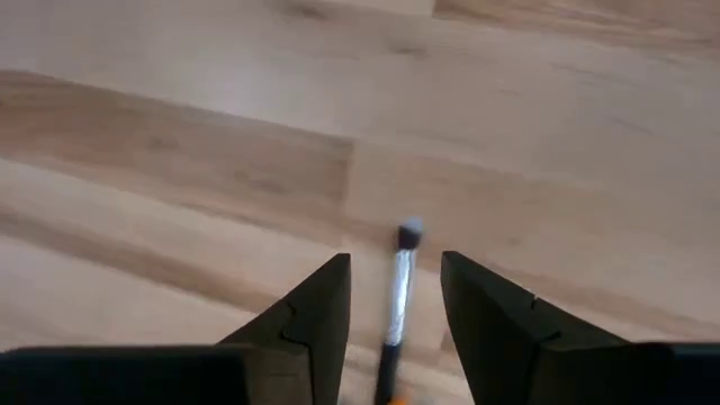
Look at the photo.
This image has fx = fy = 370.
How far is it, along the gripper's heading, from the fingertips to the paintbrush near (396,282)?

3 cm.

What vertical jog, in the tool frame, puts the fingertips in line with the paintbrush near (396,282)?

Down 3 cm.

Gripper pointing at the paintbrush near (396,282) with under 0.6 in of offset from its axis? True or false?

False.

